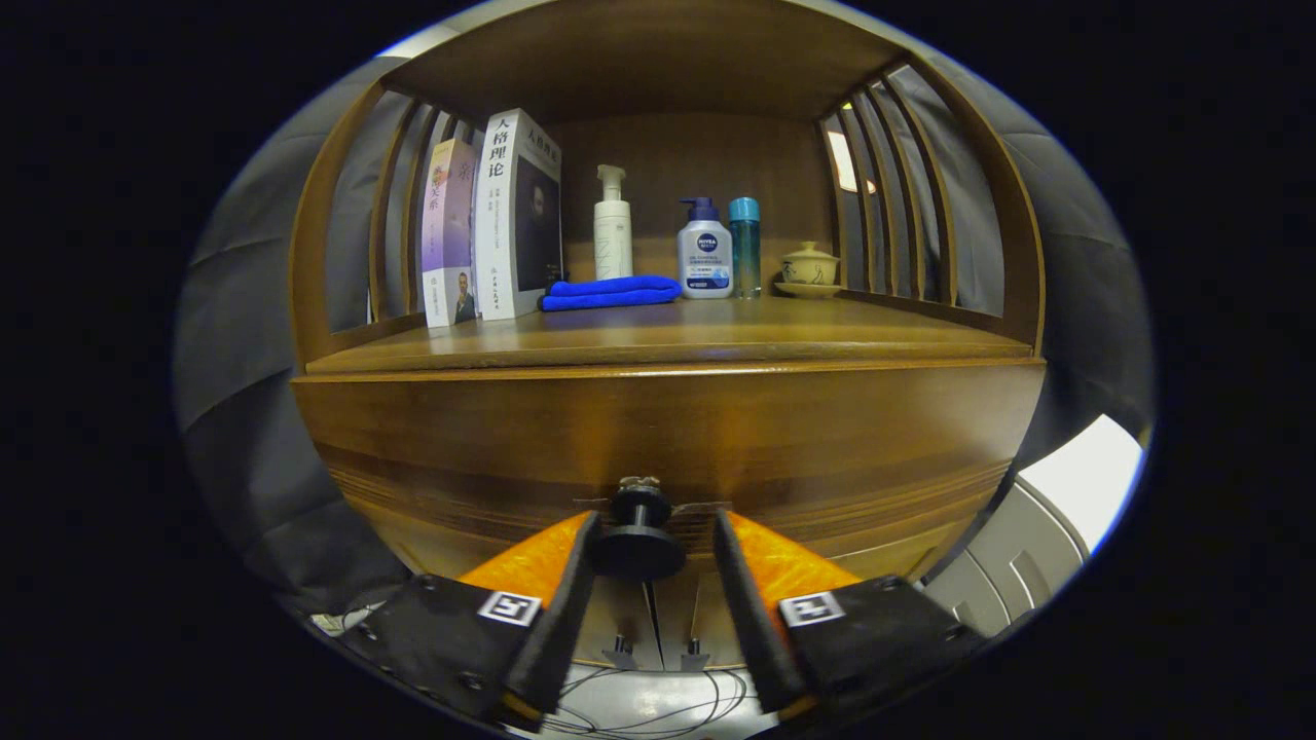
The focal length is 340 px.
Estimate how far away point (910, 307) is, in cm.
27.2
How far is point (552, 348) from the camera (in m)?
0.14
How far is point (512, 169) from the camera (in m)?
0.23
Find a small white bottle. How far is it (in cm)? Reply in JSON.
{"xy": [705, 237], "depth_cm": 33.6}
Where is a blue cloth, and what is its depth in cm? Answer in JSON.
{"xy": [646, 289], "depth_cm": 31.4}
